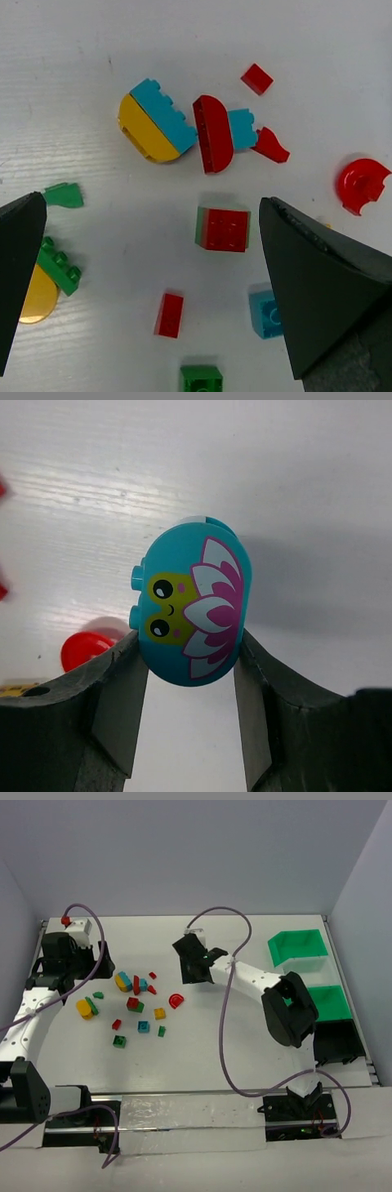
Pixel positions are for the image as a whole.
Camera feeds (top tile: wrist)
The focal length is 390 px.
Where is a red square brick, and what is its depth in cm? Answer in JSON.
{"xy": [224, 228], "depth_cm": 30.1}
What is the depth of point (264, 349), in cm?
33.6
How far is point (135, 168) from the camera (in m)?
0.33
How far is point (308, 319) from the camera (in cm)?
10.0
